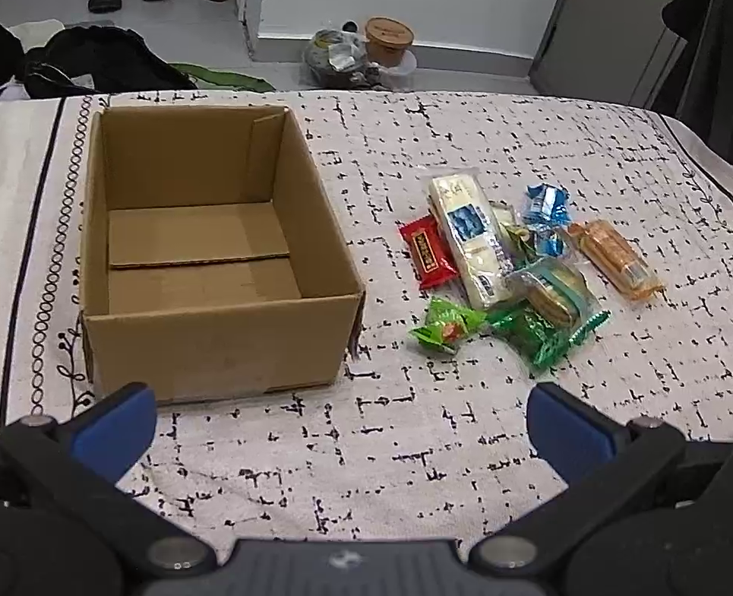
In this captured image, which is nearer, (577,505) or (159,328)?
(577,505)

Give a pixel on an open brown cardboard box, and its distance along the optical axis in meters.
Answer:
(214, 255), 0.435 meters

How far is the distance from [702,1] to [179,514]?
105.8 centimetres

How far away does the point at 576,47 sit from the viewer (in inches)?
60.31

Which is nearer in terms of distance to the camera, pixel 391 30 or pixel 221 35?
pixel 391 30

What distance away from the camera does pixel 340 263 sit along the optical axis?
0.344 m

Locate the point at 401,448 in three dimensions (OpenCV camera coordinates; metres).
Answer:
(0.023, 0.100, 0.365)

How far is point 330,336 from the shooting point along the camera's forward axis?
32.9 cm

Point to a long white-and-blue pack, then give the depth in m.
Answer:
(469, 240), 0.456 m

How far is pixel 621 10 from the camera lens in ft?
4.323

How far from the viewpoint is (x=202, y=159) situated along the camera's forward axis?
0.437 m

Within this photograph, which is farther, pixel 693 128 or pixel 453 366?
pixel 693 128

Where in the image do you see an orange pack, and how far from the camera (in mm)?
(617, 259), 495 mm

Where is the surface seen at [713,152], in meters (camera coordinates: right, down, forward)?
(0.486, -0.191, 0.661)

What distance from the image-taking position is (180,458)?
1.082 ft

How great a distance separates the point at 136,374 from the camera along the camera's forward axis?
0.301 meters

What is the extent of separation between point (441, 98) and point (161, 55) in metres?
1.128

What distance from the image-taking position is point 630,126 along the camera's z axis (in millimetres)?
700

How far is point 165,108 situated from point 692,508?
424 mm

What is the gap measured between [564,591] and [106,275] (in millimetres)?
396

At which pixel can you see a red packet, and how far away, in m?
(428, 252), 0.471 m
